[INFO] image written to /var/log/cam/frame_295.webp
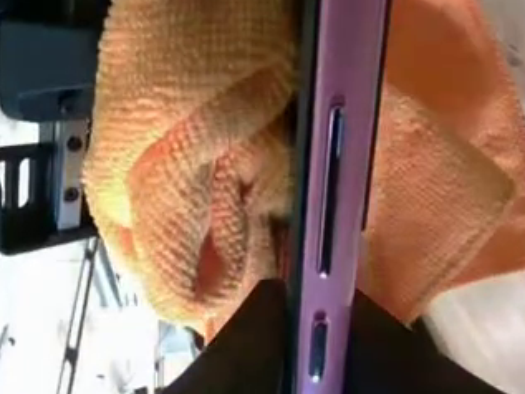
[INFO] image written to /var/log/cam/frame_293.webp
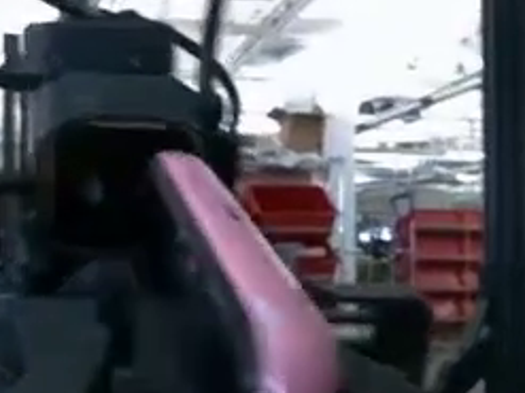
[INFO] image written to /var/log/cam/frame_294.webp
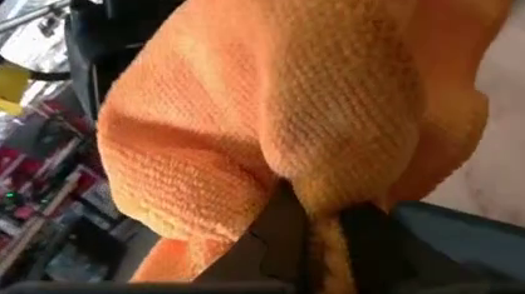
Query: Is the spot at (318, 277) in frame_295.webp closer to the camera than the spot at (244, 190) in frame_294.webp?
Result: yes
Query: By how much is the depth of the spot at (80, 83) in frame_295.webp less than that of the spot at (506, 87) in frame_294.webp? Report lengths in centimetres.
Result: 22
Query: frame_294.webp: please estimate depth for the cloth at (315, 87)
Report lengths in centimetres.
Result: 8
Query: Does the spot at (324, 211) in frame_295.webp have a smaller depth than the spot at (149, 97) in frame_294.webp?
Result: yes
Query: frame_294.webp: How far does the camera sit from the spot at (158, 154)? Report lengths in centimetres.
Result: 11
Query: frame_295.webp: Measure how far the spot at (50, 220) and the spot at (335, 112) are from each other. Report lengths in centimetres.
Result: 15
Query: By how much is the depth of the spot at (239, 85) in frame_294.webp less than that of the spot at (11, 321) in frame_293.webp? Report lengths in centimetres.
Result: 9
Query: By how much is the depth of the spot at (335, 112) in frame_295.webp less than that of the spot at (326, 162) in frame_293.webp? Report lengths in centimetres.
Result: 485
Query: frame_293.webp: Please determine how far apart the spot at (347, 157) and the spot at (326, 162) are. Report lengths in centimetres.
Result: 15
